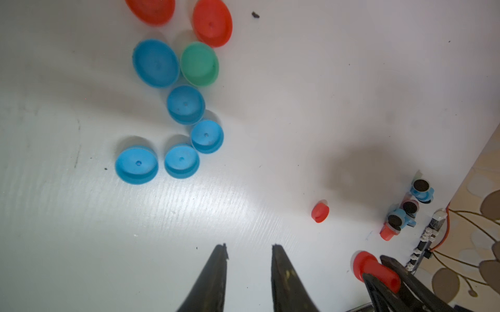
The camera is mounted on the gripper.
### Sliding the camera sideways to centre the red stamp, which way should it move, left or right?
Options: right | left
right

### To switch this shot from landscape to portrait, suppose you rotate it a quarter turn to the right, clockwise. Would the lone small red cap seen at (319,213) then sit below or above the green cap seen at (199,63)?
Options: above | below
below

### If the lone small red cap seen at (319,213) drifted to the left in the image and the green cap seen at (199,63) didn't move, would the two get closer horizontally?
Options: no | yes
yes

### If the image is covered over from the top downward, is the green cap seen at (199,63) hidden before the red stamp?
Options: no | yes
yes

### Gust hitting the red stamp on its outward-facing side: would it move right or left in the photo?
Options: right | left
left

### If the lone small red cap seen at (319,213) were put where the green cap seen at (199,63) is and the green cap seen at (199,63) where the lone small red cap seen at (319,213) is, would the green cap seen at (199,63) be moving away from the camera?
Options: yes | no
yes

